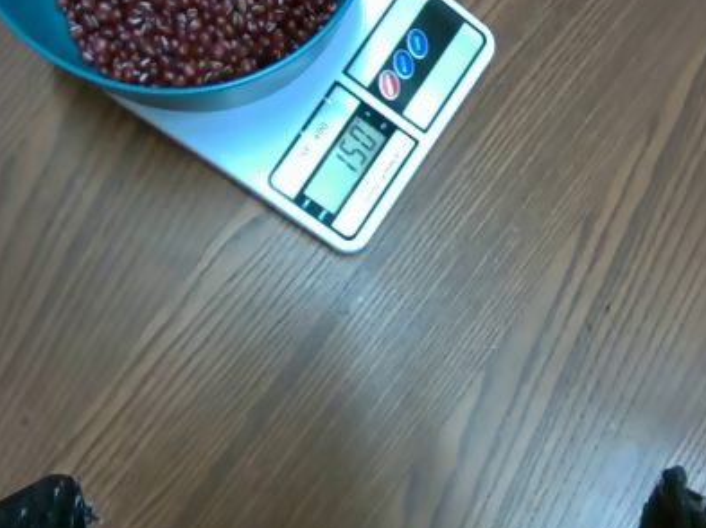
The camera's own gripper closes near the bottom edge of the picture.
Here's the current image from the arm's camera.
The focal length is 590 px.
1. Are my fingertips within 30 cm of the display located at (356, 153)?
yes
